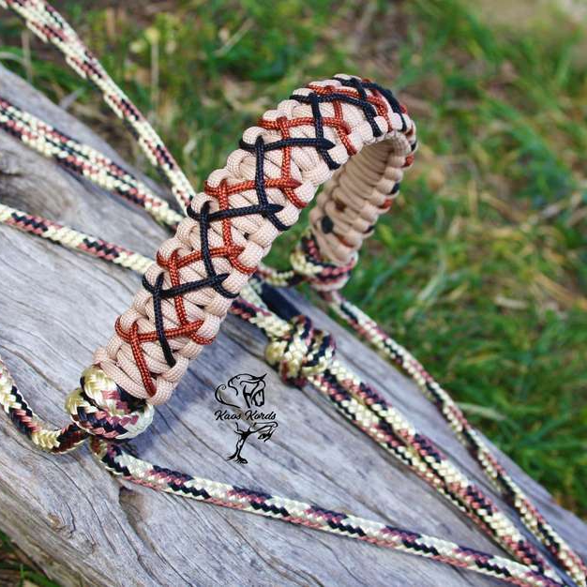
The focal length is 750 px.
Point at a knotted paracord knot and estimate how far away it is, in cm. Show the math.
Pixel: (107, 408)
Edge pixels: (75, 390), (143, 429)
Span in the image = √((143 − 75)² + (429 − 390)²) = 78 px
Physical span ≈ 2.3 cm
Distance from the camera = focal length × physical span / span in the image = 750 × 2.3 / 78 = 22.1 cm
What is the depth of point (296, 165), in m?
0.223
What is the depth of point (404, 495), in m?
0.277
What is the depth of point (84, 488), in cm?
24.2
